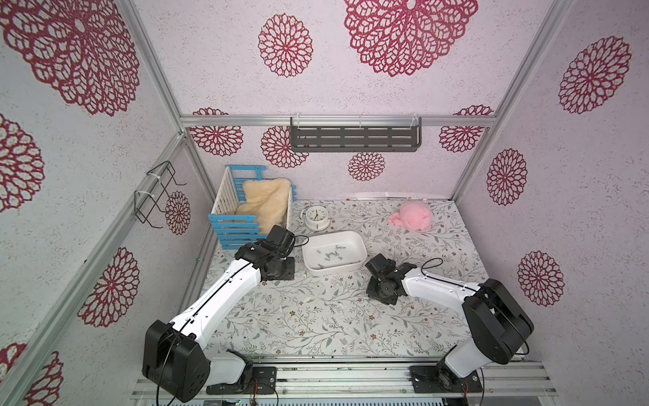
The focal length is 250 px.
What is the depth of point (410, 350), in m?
0.812
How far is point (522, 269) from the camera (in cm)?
86.5
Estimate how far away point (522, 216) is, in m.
0.863
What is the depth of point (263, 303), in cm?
91.1
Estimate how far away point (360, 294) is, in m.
0.936
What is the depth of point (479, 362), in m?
0.543
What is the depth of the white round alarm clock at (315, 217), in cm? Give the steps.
Edges: (301, 217), (329, 217)
Physical size ≈ 12.4 cm
Size in the image = 329 - 301 = 28 px
Distance = focal length * physical size / size in the image = 250 * 12.4 / 28 = 110.7 cm
